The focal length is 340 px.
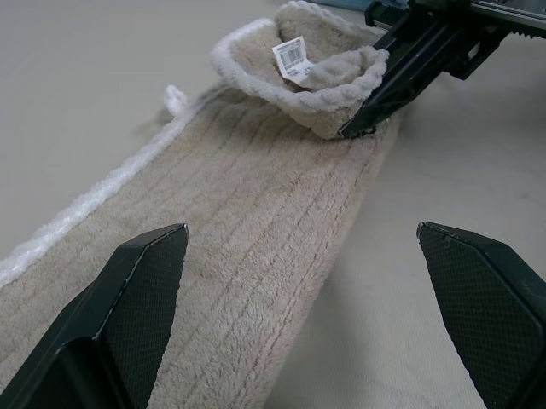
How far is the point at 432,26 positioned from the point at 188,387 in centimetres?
18.6

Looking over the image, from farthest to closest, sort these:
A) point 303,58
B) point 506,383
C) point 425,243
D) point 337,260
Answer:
point 303,58 → point 337,260 → point 425,243 → point 506,383

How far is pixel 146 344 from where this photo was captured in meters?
0.071

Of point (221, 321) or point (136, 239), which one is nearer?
point (136, 239)

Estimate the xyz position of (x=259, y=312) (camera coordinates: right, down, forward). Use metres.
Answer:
(-0.005, 0.039, 0.123)

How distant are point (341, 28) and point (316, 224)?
0.126 meters

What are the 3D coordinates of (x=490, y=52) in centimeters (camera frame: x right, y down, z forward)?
(11.0, -7.8, 16.8)

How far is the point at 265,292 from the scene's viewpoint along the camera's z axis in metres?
0.128

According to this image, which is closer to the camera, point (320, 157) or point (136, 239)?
point (136, 239)

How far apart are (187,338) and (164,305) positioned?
0.120 ft

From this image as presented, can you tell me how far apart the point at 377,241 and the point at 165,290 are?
0.333 feet

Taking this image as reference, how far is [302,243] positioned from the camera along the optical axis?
14.4 cm

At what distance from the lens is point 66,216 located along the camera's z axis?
0.519ft

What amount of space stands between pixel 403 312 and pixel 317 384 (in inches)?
1.80

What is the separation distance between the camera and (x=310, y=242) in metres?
0.146

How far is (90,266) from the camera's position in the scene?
0.436 ft

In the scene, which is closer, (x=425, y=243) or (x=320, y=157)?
(x=425, y=243)

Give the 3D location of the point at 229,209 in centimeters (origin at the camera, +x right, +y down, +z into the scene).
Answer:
(-2.0, 0.2, 15.3)

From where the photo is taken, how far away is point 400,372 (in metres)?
0.120

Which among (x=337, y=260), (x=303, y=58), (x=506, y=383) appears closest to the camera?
(x=506, y=383)

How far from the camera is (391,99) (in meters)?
0.161

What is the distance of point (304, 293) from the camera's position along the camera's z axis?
133mm

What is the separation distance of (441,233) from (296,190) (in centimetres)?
8.1
